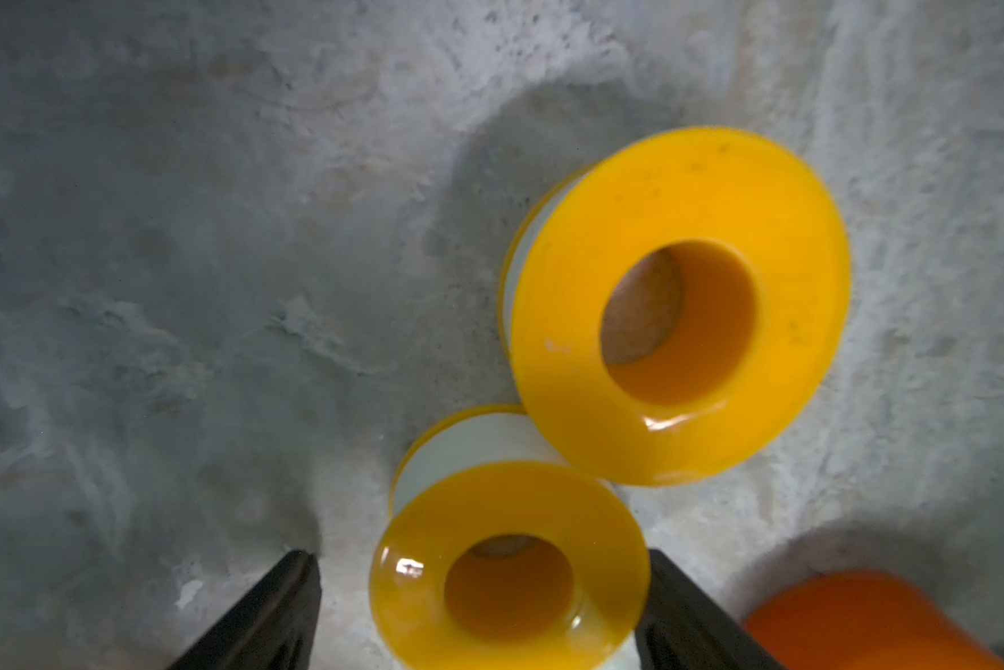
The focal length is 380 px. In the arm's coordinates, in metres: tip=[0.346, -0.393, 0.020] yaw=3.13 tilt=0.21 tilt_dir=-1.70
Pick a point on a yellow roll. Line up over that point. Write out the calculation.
Yellow roll: at (527, 607)
Going straight down, the gripper lands at: (474, 562)
Gap right in the image ≈ 0.012 m
Gap up in the image ≈ -0.006 m
Image right, in the arm's axes = (cos(yaw), sin(yaw)) = (cos(3.13), sin(3.13)) = (-1.000, 0.012)
Image up, in the arm's axes = (-sin(yaw), cos(yaw)) = (-0.012, -1.000)
Move = gap right × image right + gap up × image up = 0.012 × (-1.000, 0.012) + (-0.006) × (-0.012, -1.000) = (-0.012, 0.006) m
Goal = tip + move = (0.346, -0.393) + (-0.012, 0.006) = (0.334, -0.387) m
Distance to move = √((-0.012)² + 0.006²) = 0.013 m
Lined up to begin with (within 0.02 m)? 0.013 < 0.02, so yes
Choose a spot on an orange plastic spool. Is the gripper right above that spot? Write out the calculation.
Orange plastic spool: at (853, 627)
Going straight down, the gripper lands at: (474, 562)
Gap right in the image ≈ 0.098 m
Gap up in the image ≈ -0.019 m
Image right, in the arm's axes = (cos(yaw), sin(yaw)) = (cos(3.13), sin(3.13)) = (-1.000, 0.012)
Image up, in the arm's axes = (-sin(yaw), cos(yaw)) = (-0.012, -1.000)
Move = gap right × image right + gap up × image up = 0.098 × (-1.000, 0.012) + (-0.019) × (-0.012, -1.000) = (-0.098, 0.020) m
Goal = tip + move = (0.346, -0.393) + (-0.098, 0.020) = (0.248, -0.373) m
Distance to move = √((-0.098)² + 0.020²) = 0.100 m
Lined up (within 0.02 m)? 0.100 ≥ 0.02, so no
